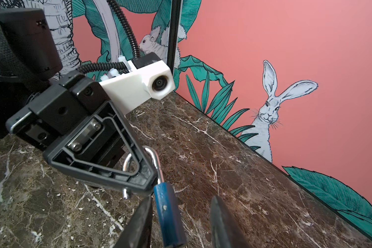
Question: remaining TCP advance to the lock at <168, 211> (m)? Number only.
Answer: 0.007

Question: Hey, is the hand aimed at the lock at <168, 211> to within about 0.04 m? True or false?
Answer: True

